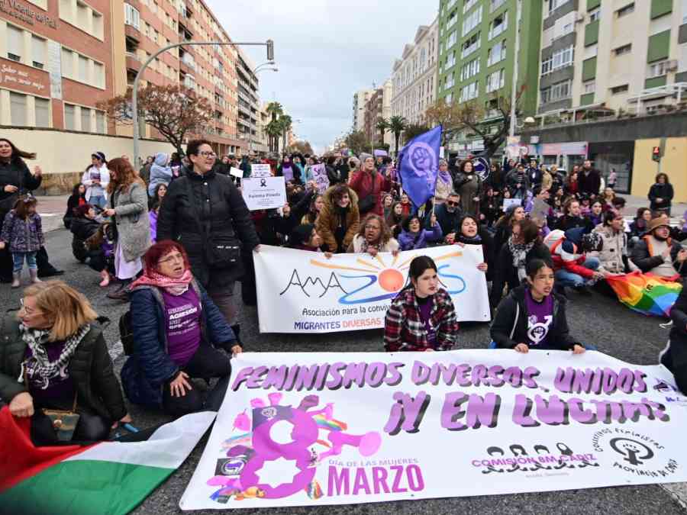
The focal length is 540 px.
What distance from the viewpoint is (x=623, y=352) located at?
5234 mm

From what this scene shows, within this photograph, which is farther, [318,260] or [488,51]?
[488,51]

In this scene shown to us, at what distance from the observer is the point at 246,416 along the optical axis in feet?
11.4

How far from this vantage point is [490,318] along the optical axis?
6257 millimetres

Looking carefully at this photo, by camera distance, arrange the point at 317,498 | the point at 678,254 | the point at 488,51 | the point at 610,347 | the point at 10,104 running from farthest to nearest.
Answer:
the point at 488,51 → the point at 10,104 → the point at 678,254 → the point at 610,347 → the point at 317,498

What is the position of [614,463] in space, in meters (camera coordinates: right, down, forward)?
(1.57, 1.19, 3.01)

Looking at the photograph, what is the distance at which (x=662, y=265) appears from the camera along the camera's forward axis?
7085mm

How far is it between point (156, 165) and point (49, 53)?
1034 inches

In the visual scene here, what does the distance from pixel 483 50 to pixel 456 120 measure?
554 inches

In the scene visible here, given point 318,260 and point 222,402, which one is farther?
point 318,260

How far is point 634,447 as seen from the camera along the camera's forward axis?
3.15m

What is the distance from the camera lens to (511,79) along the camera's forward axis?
48561mm

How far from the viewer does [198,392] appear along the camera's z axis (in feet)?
12.8

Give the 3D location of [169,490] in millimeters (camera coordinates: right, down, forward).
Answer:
(-941, 1266, 3012)

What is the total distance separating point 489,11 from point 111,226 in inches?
2280

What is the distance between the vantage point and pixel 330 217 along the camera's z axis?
270 inches

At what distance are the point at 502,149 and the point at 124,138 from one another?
1258 inches

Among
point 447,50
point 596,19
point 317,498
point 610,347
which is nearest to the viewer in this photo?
point 317,498

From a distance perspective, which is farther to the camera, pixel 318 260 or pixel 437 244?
pixel 437 244

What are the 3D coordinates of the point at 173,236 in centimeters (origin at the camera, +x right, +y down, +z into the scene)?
(-148, -19, 486)

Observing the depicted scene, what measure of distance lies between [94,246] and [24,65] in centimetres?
2626

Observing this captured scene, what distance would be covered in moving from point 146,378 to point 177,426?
0.65m

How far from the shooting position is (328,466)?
3009mm
